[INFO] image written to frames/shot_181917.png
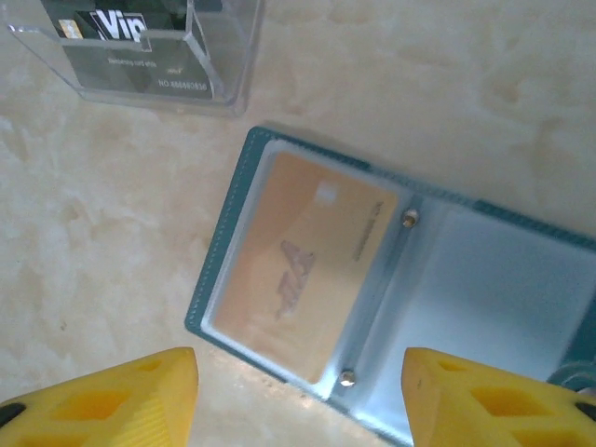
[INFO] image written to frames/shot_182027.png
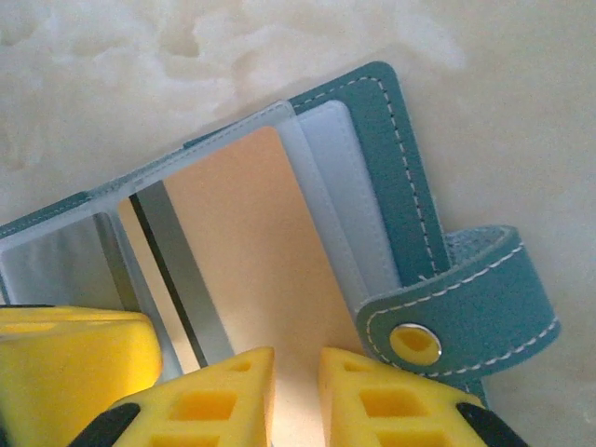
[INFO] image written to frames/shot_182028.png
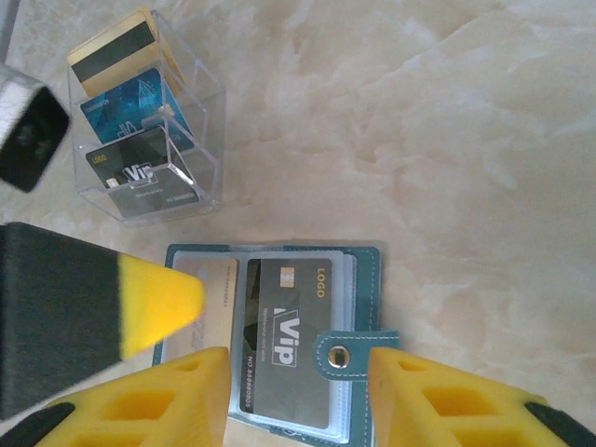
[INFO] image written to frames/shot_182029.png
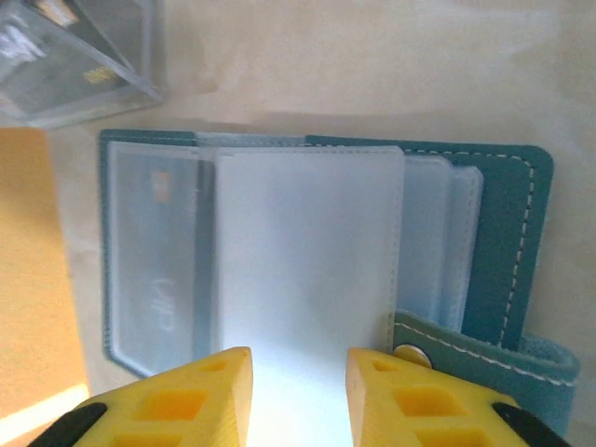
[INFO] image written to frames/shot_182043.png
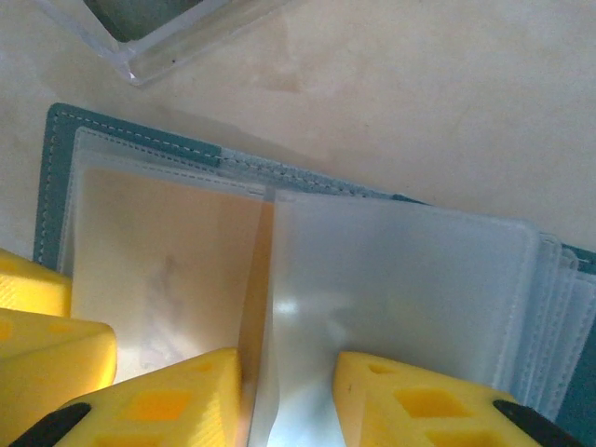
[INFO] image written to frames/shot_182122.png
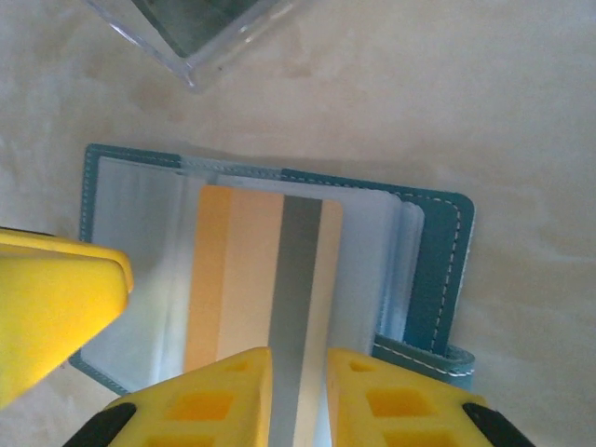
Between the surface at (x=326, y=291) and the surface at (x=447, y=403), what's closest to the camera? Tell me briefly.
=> The surface at (x=447, y=403).
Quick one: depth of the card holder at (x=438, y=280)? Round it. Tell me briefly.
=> Estimated at 10 cm.
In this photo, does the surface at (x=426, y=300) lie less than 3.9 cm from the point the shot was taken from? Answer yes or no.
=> no
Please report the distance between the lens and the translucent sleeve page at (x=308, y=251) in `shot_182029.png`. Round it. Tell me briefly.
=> It's roughly 10 cm from the lens.
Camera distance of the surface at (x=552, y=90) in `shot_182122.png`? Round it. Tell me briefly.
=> Around 9 cm.
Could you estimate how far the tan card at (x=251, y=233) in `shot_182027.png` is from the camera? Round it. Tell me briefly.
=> Around 9 cm.
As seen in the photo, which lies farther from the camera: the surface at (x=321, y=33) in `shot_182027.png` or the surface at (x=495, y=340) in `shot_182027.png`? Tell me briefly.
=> The surface at (x=321, y=33) in `shot_182027.png`, by depth.
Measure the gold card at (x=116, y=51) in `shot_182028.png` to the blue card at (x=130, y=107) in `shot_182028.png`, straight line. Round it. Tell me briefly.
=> Somewhere around 4 cm.
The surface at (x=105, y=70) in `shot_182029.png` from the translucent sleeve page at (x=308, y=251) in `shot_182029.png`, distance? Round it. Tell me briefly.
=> Best guess: 10 cm.
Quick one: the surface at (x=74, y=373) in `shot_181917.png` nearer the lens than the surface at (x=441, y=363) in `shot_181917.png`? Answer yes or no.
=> no
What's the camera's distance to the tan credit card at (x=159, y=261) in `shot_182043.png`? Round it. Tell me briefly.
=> I'd estimate 10 cm.
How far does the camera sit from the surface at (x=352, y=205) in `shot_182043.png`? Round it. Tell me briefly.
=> Its depth is about 8 cm.
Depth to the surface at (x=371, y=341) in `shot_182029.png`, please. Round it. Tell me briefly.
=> That's 9 cm.
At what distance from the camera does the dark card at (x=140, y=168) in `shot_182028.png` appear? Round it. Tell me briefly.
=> 26 cm from the camera.
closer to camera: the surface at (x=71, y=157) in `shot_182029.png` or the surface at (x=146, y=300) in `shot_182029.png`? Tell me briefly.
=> The nearer one is the surface at (x=146, y=300) in `shot_182029.png`.
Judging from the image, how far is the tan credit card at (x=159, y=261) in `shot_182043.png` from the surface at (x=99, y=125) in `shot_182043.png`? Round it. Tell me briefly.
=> Estimated: 5 cm.
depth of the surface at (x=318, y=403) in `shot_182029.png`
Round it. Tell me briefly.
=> It's 10 cm away.
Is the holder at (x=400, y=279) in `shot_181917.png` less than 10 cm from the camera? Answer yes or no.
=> no
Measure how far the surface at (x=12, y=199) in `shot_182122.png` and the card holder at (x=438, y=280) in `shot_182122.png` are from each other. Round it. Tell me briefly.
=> It's about 23 cm.
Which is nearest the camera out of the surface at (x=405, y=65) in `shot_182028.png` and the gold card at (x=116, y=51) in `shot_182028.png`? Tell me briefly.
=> Looks like the surface at (x=405, y=65) in `shot_182028.png`.
